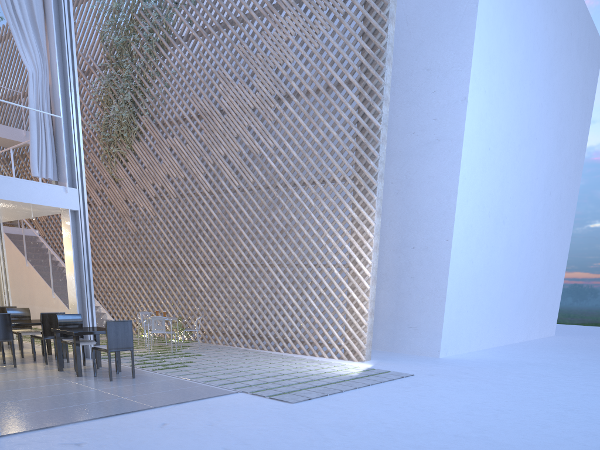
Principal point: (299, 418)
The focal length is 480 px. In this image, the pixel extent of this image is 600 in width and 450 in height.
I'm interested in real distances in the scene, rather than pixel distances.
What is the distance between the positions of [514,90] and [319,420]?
17.0ft

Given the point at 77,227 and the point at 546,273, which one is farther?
the point at 546,273

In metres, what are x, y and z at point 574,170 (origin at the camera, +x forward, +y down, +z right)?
(7.85, -4.04, 4.47)

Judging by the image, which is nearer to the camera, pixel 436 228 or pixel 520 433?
pixel 520 433

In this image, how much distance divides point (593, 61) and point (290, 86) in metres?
5.98

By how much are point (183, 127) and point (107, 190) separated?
1.52m

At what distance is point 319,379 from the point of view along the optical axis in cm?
372

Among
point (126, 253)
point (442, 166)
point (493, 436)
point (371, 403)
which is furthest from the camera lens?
point (126, 253)

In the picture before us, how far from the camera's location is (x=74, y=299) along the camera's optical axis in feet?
13.5

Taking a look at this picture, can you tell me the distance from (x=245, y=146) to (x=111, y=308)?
2.97m

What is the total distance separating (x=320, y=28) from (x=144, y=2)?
2.28 meters

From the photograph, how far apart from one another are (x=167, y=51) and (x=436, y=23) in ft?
9.47

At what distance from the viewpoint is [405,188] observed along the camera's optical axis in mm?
5159

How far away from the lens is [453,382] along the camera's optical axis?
12.5ft

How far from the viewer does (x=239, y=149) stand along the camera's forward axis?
5.02m

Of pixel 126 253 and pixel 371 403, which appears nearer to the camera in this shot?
pixel 371 403

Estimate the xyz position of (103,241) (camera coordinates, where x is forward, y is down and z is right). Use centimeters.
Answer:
(660, -243, -269)

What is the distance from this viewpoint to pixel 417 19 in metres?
4.77

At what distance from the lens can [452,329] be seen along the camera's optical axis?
5.37 m

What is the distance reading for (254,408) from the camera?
278 centimetres

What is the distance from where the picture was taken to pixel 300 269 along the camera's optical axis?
6253 millimetres

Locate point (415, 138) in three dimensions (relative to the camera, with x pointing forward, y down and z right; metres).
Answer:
(4.99, -2.90, 1.20)

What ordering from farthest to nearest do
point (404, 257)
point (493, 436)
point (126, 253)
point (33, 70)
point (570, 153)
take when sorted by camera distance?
point (570, 153) → point (126, 253) → point (404, 257) → point (33, 70) → point (493, 436)
